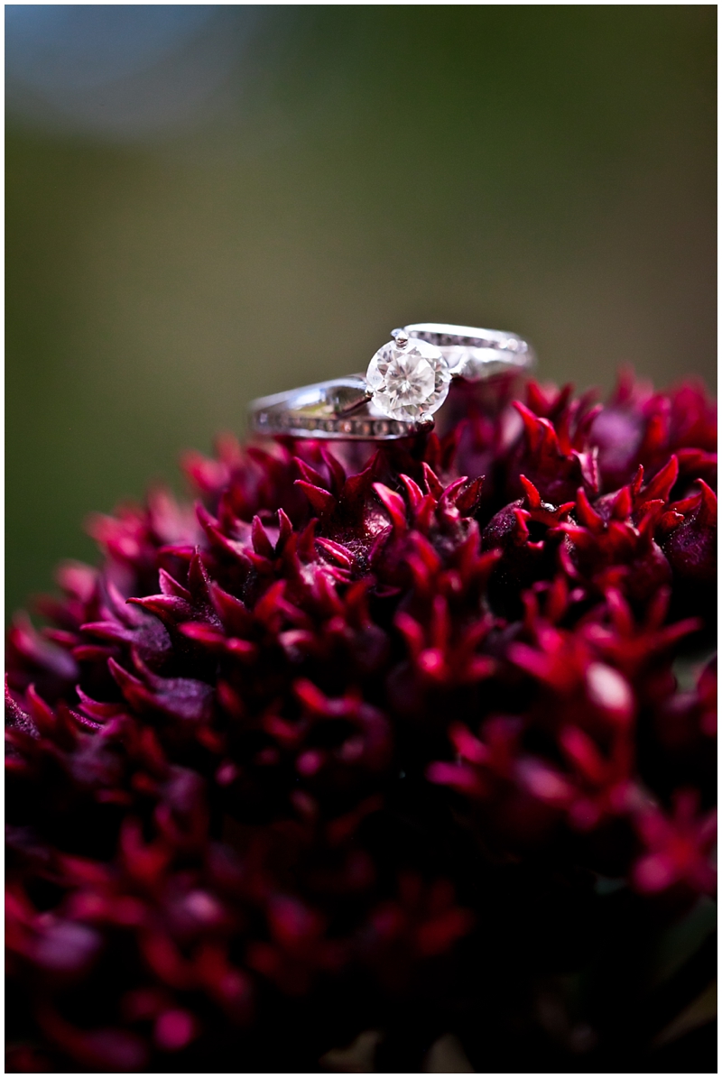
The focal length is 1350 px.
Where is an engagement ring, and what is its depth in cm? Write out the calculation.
Position in the image: (394, 385)
Edges: (256, 432), (525, 342)
Span in pixels = sqrt((525 - 256)**2 + (432 - 342)**2) = 284 px
True span ~ 2.0 cm
Distance = focal length * true span / span in pixels = 1350 * 2.0 / 284 = 9.5 cm
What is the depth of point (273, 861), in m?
0.07
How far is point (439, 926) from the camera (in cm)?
7.2
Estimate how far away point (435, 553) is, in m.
0.08
